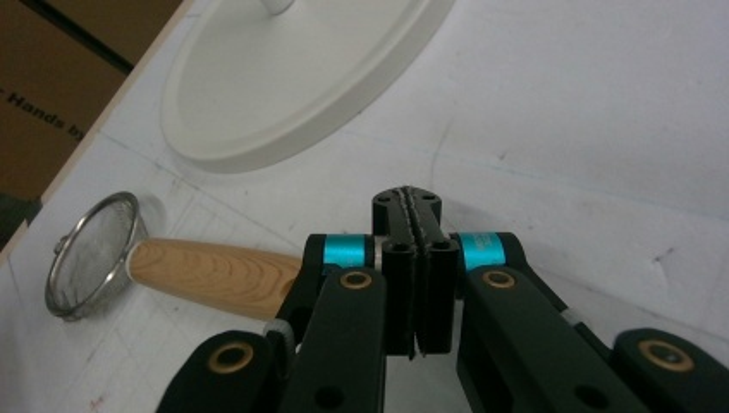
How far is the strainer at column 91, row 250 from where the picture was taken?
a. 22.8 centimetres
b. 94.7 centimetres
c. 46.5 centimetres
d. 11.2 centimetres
a.

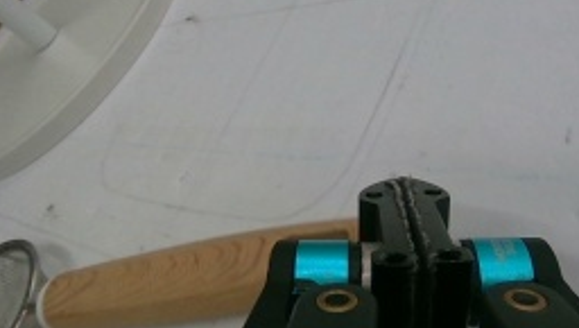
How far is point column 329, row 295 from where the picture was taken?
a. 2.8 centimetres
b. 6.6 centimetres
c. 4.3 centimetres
b.

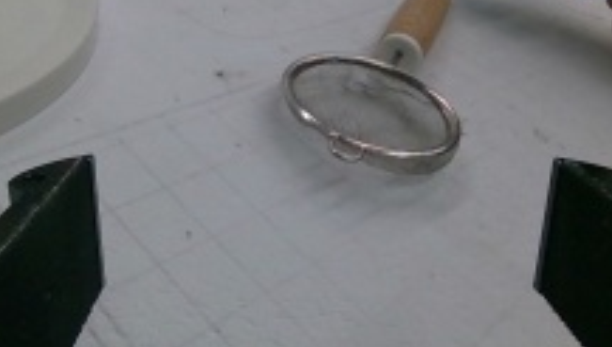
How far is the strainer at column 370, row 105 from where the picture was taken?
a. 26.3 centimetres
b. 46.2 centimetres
a.

